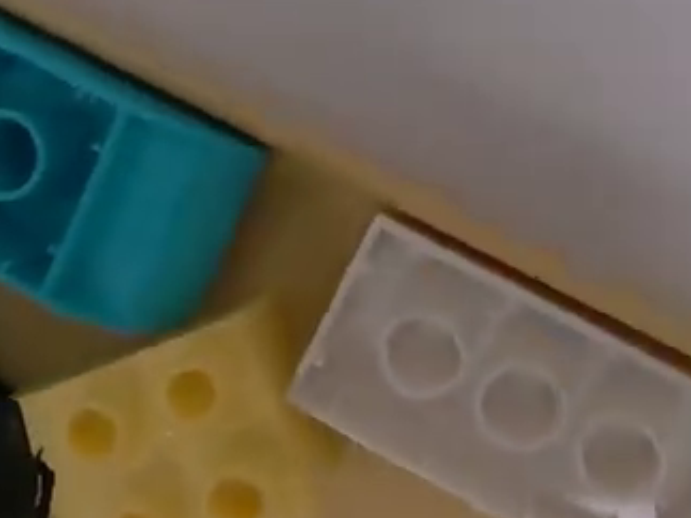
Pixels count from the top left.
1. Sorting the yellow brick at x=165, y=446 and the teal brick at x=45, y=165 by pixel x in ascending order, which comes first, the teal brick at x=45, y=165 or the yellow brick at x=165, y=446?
The teal brick
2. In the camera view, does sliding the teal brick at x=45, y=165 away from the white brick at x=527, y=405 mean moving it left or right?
Left
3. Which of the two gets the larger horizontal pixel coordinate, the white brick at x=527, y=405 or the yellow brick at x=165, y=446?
The white brick
